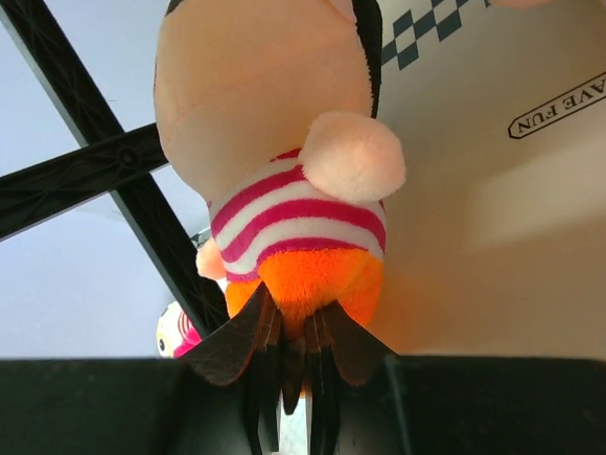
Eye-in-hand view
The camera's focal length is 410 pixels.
From the camera, how far is the point at x=19, y=267 (centimeters)? Leave out the unit.

74.7

From the camera, how far is the point at x=600, y=63 (centimeters)? Leave out the unit.

13.7

From the camera, how far is the point at x=173, y=99 (centimeters)? Leave out the unit.

13.2

From the camera, how far is the point at x=103, y=362 (centimeters)? Leave out the unit.

3.3

From the camera, how far is the point at x=583, y=266 (centimeters)? Leave out the unit.

12.1

From the camera, how far is the point at x=283, y=266 (centimeters)? Leave out the unit.

11.8

In this picture, how far from the camera is the point at x=434, y=237 (centimeters)? Leave out the unit.

16.6

Estimate the true distance between the point at x=434, y=237 and the point at x=600, y=63. In centimeters, please. Leave out the unit.

8.0

